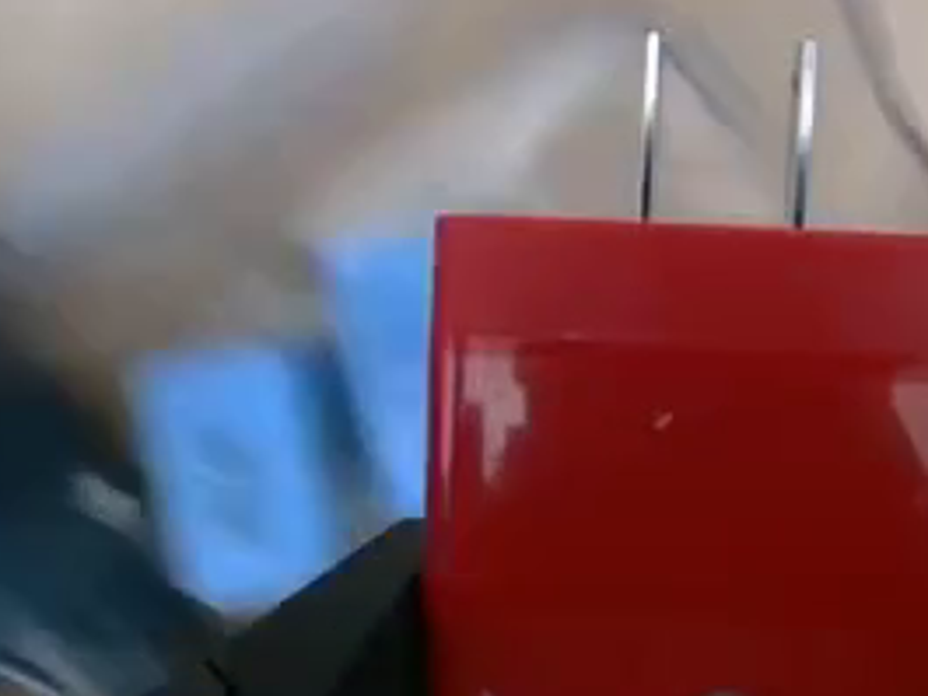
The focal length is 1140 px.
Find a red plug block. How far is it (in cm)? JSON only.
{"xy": [719, 396], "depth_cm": 8.5}
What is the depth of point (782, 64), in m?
0.249
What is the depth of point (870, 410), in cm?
8.4
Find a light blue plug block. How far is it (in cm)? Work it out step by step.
Location: (229, 414)
Edge pixels: (153, 493), (326, 465)
Span in the image = sqrt((326 - 153)^2 + (493 - 465)^2) = 175 px
Real span ≈ 3.2 cm
Depth = focal length * real span / span in the image = 1140 * 3.2 / 175 = 20.8 cm
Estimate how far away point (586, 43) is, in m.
0.248
